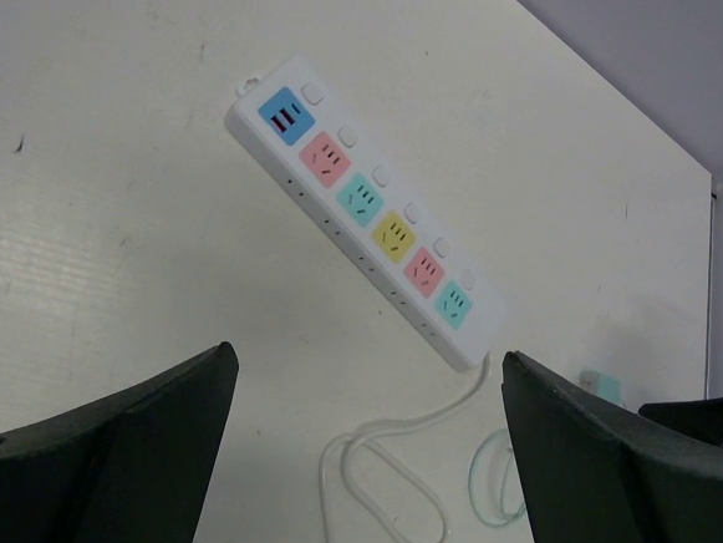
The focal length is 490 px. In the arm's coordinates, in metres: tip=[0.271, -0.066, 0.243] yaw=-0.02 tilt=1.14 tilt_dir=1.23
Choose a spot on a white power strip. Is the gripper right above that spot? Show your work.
White power strip: pixel (290, 121)
Going straight down, the gripper lands at: (190, 367)
Error right in the image ≈ 0.048 m
Error up in the image ≈ 0.183 m
Image right, in the arm's axes = (cos(yaw), sin(yaw)) = (cos(-0.02), sin(-0.02)) = (1.000, -0.020)
Image up, in the arm's axes = (-sin(yaw), cos(yaw)) = (0.020, 1.000)
Move = error right × image right + error up × image up = 0.048 × (1.000, -0.020) + 0.183 × (0.020, 1.000) = (0.052, 0.182) m
Goal = tip + move = (0.271, -0.066) + (0.052, 0.182) = (0.323, 0.116) m
Length of the move = √(0.052² + 0.182²) = 0.189 m
Lined up (within 0.02 m)? 0.189 ≥ 0.02, so no
